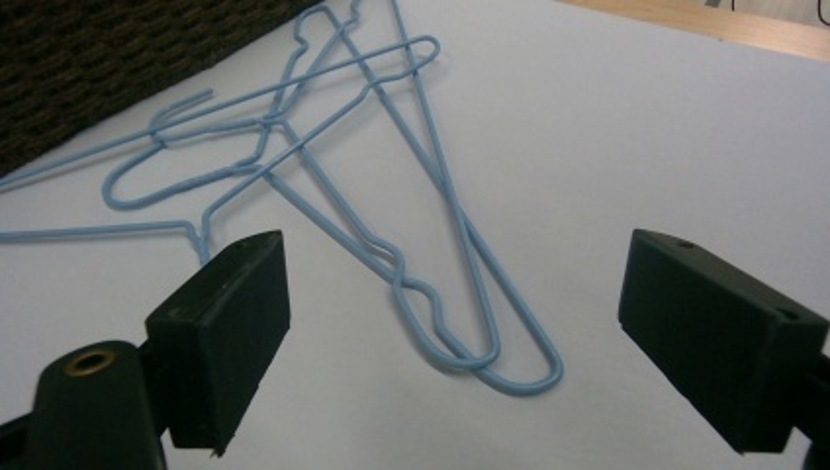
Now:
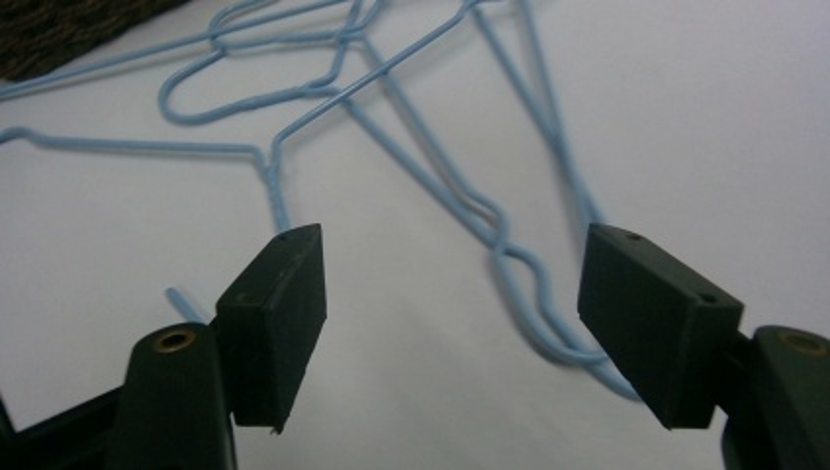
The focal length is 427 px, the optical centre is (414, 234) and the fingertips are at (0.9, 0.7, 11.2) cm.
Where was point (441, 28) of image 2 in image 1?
[348, 105]
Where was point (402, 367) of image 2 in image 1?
[317, 393]
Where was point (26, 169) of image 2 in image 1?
out of view
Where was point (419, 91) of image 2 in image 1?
[332, 160]
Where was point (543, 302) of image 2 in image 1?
[437, 323]
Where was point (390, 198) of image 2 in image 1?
[306, 252]
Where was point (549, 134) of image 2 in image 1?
[438, 182]
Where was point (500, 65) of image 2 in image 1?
[399, 131]
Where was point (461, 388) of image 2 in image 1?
[367, 405]
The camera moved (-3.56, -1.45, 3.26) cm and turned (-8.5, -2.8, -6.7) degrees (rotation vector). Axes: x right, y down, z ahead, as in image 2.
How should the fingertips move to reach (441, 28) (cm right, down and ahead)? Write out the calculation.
Same point in image 1: (348, 105)
Lens distortion: small
Without the rotation = (348, 105) rotated by (8.5, 2.8, 6.7) degrees = (386, 27)
Disparity in x = 386 - 441 = -55 px
Pixels from centre = 386 - 414 = -28 px
Depth = (focal length * move right - pixels from centre * move ahead) / disparity = (427 * (-3.56) - (-28) * 3.26) / (-55) = (-1520.12 - (-91.28)) / (-55) = -1428.84 / (-55) = 26.0 cm
Right of the camera = (x - centre x) * depth / focal length = (441 - 414) * 26.0 / 427 = 1.6 cm
Down from the camera = (y - centre y) * depth / focal length = (28 - 234) * 26.0 / 427 = -12.5 cm
From the fingertips = (right, down, depth) - fingertips = (1.6, -12.5, 26.0) - (0.9, 0.7, 11.2) = (0.7, -13.2, 14.8) cm
Between the fingers? no
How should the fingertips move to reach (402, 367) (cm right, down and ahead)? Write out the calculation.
Same point in image 1: (317, 393)
Lens distortion: small
Without the rotation = (317, 393) rotated by (8.5, 2.8, 6.7) degrees = (329, 313)
Disparity in x = 329 - 402 = -73 px
Pixels from centre = 329 - 414 = -85 px
Depth = (focal length * move right - pixels from centre * move ahead) / disparity = (427 * (-3.56) - (-85) * 3.26) / (-73) = (-1520.12 - (-277.1)) / (-73) = -1243.02 / (-73) = 17.0 cm
Right of the camera = (x - centre x) * depth / focal length = (402 - 414) * 17.0 / 427 = -0.5 cm
Down from the camera = (y - centre y) * depth / focal length = (367 - 234) * 17.0 / 427 = 5.3 cm
From the fingertips = (right, down, depth) - fingertips = (-0.5, 5.3, 17.0) - (0.9, 0.7, 11.2) = (-1.4, 4.6, 5.8) cm
Between the fingers? no
